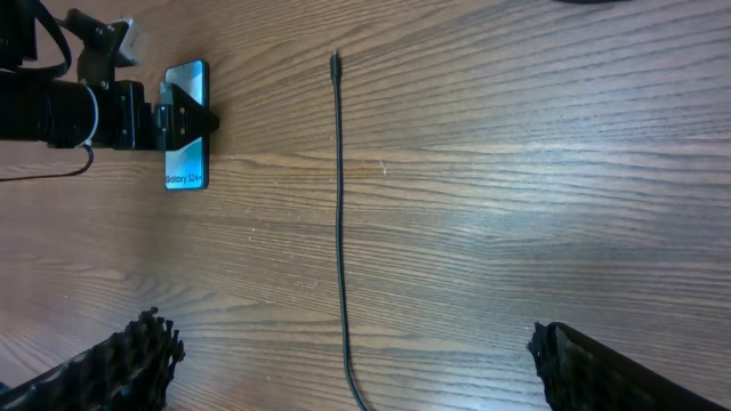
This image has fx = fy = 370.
Q1. The surface at (400, 303) — depth?
A1. about 33.2cm

Q2. Estimate the distance from the camera to the surface at (621, 31).
A2. about 25.5cm

Q3. Looking at this photo, what's the depth of the surface at (493, 57)?
A3. about 29.5cm

Q4. Estimate depth: the surface at (506, 320).
A4. about 29.0cm

Q5. Give an estimate of the distance between the surface at (506, 320) and the surface at (400, 303).
A5. about 9.0cm

